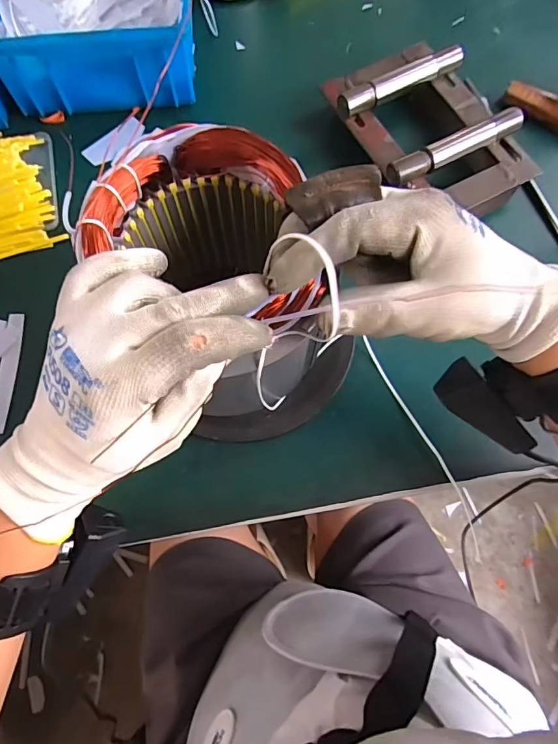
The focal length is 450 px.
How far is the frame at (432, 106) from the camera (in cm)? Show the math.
Edges: (373, 62), (494, 212)
Real size ~ 19.0 cm
Size in the image = sqrt((494 - 373)**2 + (212 - 62)**2) = 193 px
Distance from the camera = focal length * real size / size in the image = 450 * 19.0 / 193 = 44.3 cm
